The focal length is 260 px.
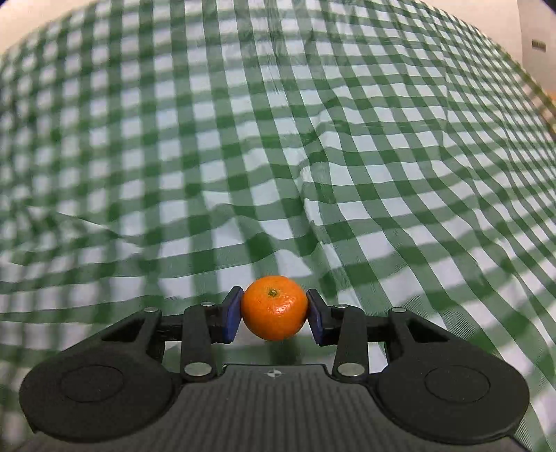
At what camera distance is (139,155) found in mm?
332

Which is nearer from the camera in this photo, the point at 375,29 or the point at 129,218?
the point at 129,218

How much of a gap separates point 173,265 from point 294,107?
289 mm

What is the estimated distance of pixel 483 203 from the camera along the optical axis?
0.905 ft

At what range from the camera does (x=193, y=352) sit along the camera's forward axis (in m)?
0.064

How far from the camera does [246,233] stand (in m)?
0.266

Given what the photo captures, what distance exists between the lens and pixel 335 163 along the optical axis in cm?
31.8

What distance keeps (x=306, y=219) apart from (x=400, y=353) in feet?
0.698

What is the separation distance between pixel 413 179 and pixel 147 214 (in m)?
0.351

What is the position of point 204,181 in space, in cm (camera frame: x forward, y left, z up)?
(32.4, 9.3, 6.6)

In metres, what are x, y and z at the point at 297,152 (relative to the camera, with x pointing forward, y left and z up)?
(0.343, -0.029, 0.109)

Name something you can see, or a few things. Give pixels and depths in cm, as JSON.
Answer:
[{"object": "tabletop", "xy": [313, 146], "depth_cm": 33.4}, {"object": "small mandarin", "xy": [275, 307], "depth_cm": 11.6}]

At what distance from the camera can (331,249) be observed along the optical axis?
0.809 ft

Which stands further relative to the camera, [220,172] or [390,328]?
[220,172]

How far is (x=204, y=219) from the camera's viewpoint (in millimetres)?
286

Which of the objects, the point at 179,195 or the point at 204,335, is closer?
the point at 204,335

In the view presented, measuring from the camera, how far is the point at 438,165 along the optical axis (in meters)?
0.332

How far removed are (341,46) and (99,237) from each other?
51.2 centimetres
